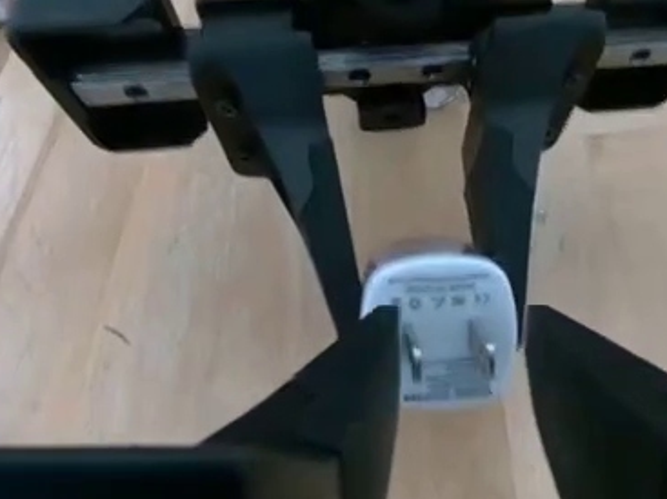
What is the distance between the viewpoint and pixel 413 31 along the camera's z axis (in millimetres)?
155

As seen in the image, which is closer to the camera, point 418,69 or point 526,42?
point 526,42

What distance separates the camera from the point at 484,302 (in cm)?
12.0

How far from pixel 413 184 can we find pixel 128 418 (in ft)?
0.422

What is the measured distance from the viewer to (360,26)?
6.06 inches

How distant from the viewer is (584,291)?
19.0cm

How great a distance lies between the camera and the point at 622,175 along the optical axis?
8.35 inches

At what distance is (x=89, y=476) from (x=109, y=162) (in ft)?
0.825

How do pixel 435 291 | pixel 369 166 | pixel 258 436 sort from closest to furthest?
1. pixel 258 436
2. pixel 435 291
3. pixel 369 166

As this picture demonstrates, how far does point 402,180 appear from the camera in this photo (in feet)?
0.759

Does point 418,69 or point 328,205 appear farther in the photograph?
point 418,69

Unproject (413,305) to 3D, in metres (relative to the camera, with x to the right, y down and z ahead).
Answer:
(0.017, 0.012, 0.122)

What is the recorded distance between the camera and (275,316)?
0.209m

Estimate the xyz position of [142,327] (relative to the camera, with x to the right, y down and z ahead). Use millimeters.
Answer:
(-66, 27, 218)

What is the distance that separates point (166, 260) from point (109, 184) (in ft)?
0.176

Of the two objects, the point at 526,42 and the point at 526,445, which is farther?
the point at 526,445

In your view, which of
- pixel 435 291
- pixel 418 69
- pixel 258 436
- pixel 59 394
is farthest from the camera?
pixel 59 394

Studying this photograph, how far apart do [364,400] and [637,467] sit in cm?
3.1

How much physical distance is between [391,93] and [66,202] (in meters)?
0.154

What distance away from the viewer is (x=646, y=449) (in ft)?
0.198

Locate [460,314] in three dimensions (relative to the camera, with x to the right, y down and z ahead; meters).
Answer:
(0.026, 0.013, 0.121)

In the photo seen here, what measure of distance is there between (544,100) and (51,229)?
0.664 feet

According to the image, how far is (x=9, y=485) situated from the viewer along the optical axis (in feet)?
0.128
